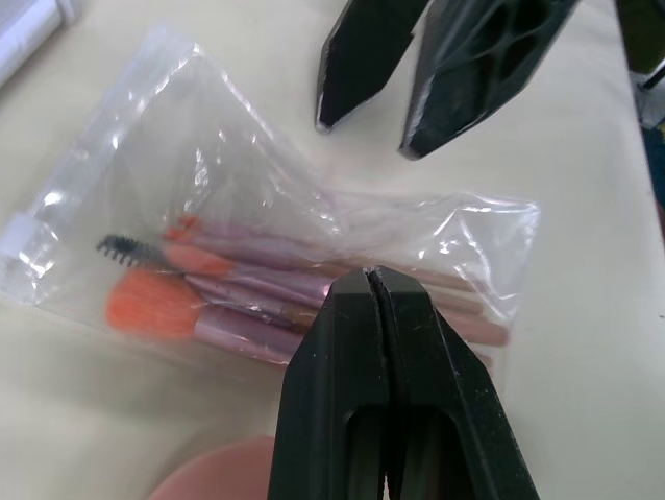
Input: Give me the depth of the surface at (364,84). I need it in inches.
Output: 6.3in
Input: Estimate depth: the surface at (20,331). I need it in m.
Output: 0.100m
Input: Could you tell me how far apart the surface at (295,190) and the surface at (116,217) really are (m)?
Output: 0.055m
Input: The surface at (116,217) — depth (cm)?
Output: 11.9cm
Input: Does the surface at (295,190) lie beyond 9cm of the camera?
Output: Yes
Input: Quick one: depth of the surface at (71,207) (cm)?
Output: 11.7cm
